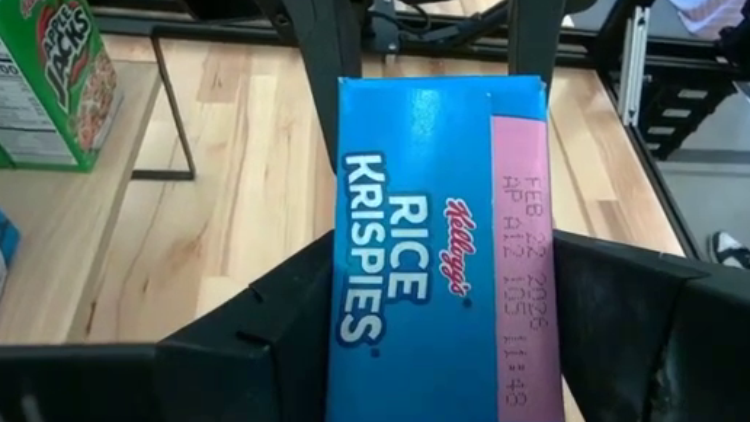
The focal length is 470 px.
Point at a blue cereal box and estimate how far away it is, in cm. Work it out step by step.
Position in the image: (442, 352)
Opposite edges: (335, 253), (550, 250)
Size in pixels = sqrt((550 - 335)^2 + (253 - 250)^2) = 215 px
Actual size ≈ 4.1 cm
Depth = focal length * actual size / size in pixels = 470 * 4.1 / 215 = 9.0 cm
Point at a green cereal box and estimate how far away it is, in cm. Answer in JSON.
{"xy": [10, 32], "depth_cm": 21.3}
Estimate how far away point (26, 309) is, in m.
0.238
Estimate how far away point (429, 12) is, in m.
0.717
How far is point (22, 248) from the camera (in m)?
0.257
